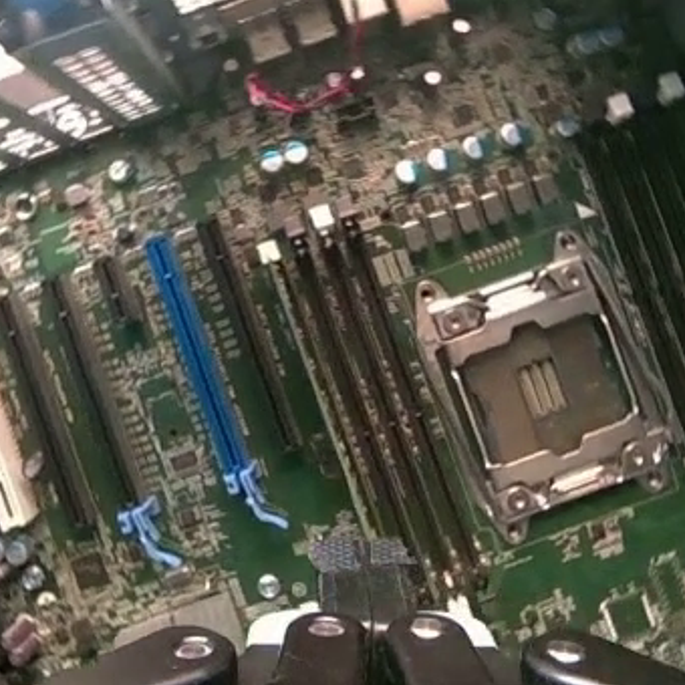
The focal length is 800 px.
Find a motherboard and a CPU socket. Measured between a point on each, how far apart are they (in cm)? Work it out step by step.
Motherboard: at (434, 321), depth ≈ 29.7 cm
CPU socket: at (555, 399), depth ≈ 29.8 cm
Gap across the image ≈ 5.5 cm
Depth gap = 29.8 − 29.7 = 0.1 cm
Distance = √(gap across the image² + depth gap²) = √(5.5² + 0.1²) = 5.5 cm
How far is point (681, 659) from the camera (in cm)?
29.7
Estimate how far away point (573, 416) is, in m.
0.296
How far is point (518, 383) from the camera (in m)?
0.297
